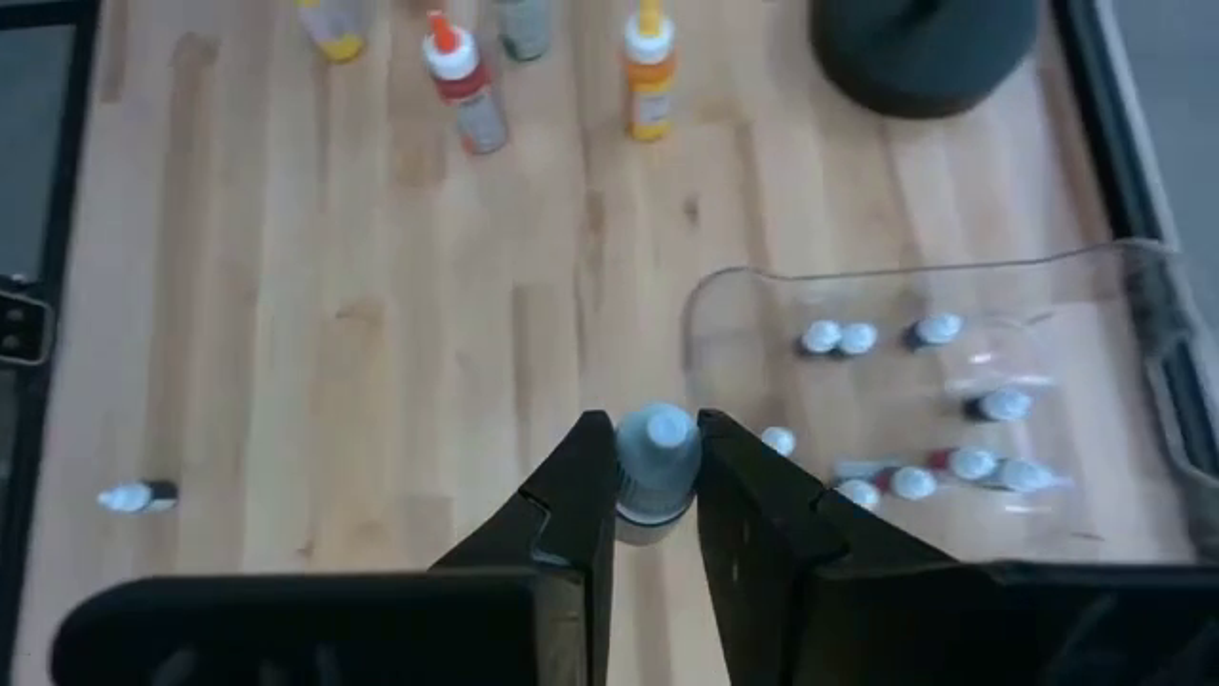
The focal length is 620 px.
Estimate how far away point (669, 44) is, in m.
0.356
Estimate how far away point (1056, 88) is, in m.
0.436
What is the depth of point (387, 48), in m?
0.467
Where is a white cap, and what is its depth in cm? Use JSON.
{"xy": [858, 342], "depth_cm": 36.5}
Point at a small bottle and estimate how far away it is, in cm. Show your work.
Location: (450, 50)
Opposite edges: (438, 91), (486, 71)
Size in pixels = sqrt((486 - 438)^2 + (91 - 71)^2) = 52 px
Actual size: about 3.1 cm
Depth = focal length * actual size / size in pixels = 620 * 3.1 / 52 = 37.0 cm
